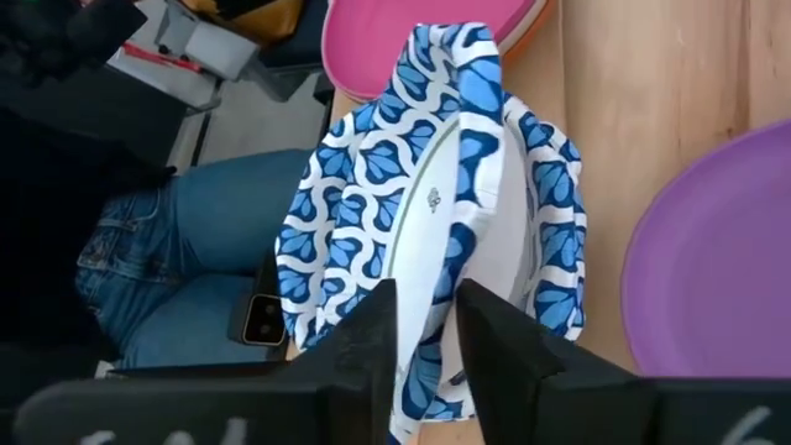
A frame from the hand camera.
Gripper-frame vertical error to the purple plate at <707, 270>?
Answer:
down: 46 mm
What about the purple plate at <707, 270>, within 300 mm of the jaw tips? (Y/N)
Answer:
Y
